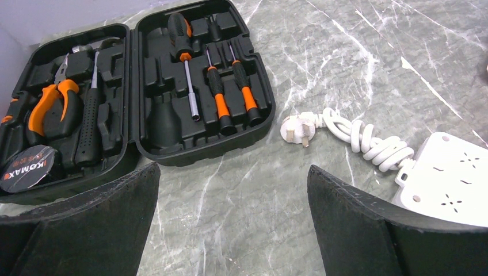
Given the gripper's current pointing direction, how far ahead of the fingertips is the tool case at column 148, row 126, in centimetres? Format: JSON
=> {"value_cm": 9.3}
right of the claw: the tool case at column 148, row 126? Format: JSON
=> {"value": false}
